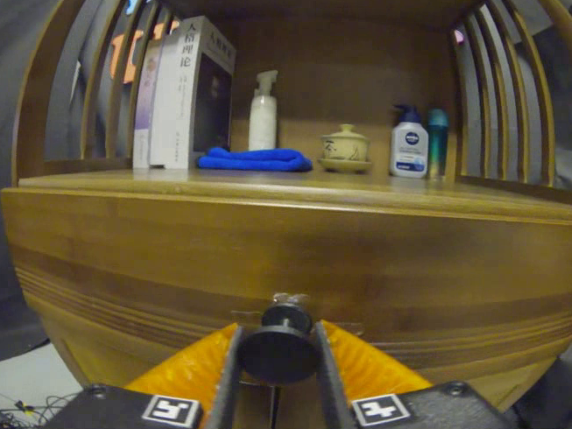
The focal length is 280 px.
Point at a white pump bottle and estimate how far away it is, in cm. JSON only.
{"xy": [264, 112], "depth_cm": 42.6}
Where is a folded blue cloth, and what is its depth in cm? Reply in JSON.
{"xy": [257, 159], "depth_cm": 34.9}
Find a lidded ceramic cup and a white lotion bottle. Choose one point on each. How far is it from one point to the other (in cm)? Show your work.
Lidded ceramic cup: at (345, 148), depth: about 39.3 cm
White lotion bottle: at (409, 143), depth: about 41.4 cm
Difference in the image plane: about 11.8 cm
Depth difference = 41.4 - 39.3 = 2.1 cm
Distance = sqrt(difference in the image plane^2 + depth difference^2) = sqrt(11.8^2 + 2.1^2) = 12.0 cm
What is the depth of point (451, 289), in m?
0.133
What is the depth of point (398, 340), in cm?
14.2
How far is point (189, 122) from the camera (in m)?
0.336
